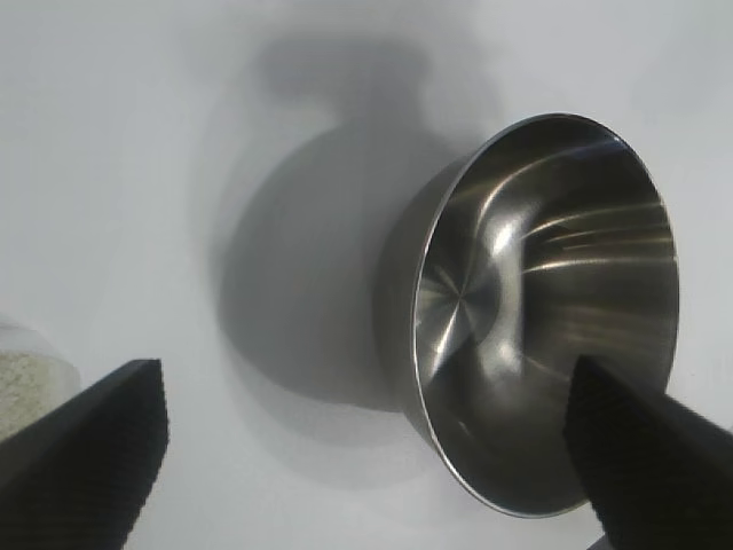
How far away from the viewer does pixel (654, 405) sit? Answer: 3.8 inches
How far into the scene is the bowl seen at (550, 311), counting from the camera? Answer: 14.8 inches
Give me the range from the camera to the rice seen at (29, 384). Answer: 10.3 inches
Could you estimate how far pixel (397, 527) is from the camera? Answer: 14.9 inches
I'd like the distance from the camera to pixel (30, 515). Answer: 3.0 inches
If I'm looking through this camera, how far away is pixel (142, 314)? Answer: 11.7 inches
